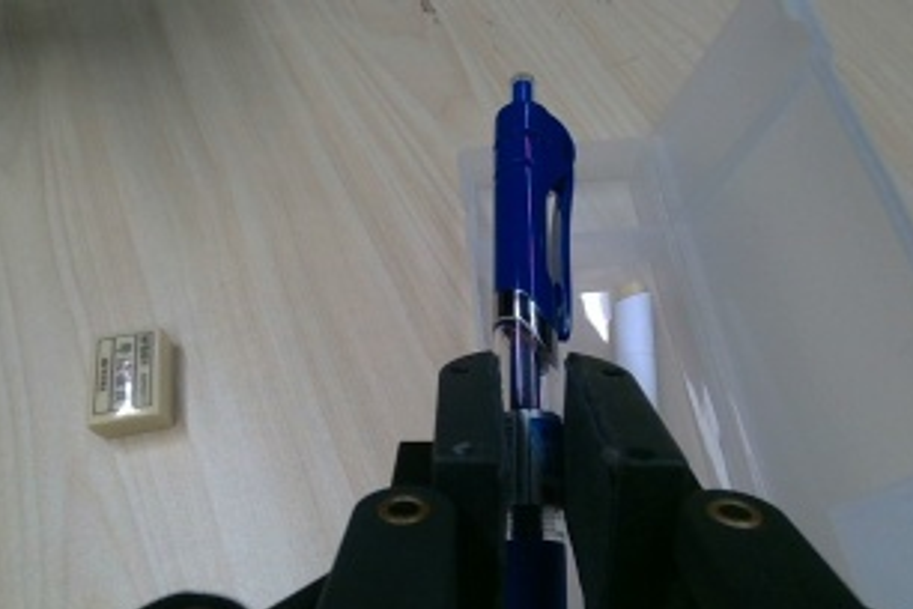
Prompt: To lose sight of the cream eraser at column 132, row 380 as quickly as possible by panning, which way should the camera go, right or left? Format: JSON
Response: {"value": "right"}

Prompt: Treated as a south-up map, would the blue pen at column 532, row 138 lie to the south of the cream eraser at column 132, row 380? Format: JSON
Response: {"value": "yes"}

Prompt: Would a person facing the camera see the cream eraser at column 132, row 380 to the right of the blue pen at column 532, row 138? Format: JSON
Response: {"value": "yes"}

